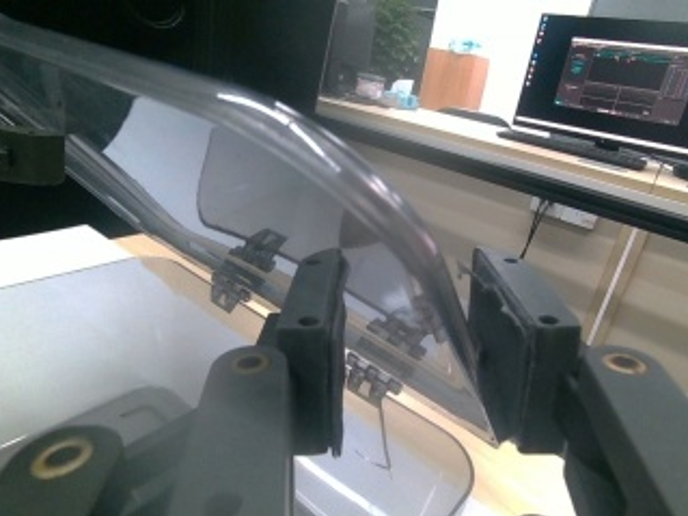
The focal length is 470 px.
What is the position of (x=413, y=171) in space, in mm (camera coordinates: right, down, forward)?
(221, -274, 1481)

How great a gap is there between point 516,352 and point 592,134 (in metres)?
1.632

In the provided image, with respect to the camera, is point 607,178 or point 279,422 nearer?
point 279,422

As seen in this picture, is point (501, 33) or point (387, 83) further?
point (501, 33)

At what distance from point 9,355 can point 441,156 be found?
91.6 cm

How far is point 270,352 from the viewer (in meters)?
0.072

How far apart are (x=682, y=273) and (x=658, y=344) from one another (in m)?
0.204

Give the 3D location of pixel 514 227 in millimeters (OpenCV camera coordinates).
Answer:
(487, -86, 1314)

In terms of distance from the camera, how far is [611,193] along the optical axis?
0.863 meters

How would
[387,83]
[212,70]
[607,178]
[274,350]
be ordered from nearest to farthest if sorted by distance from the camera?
[274,350] → [607,178] → [212,70] → [387,83]

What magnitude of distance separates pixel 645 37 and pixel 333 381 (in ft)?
5.397

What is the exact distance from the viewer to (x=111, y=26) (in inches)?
46.97

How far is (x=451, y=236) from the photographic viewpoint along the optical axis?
1452mm

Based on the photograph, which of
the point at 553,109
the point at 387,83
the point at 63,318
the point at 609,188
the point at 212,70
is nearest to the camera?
the point at 63,318

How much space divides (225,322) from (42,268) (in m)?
0.281

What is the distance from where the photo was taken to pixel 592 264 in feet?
4.000

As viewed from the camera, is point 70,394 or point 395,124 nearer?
point 70,394

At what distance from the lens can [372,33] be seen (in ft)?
6.651

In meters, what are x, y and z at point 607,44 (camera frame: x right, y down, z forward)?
(0.796, -0.645, 1.370)

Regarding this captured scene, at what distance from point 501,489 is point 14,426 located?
11.97 inches

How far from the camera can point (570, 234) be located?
1226 millimetres

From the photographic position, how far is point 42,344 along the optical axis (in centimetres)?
26.6

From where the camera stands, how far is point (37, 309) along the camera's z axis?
257 mm
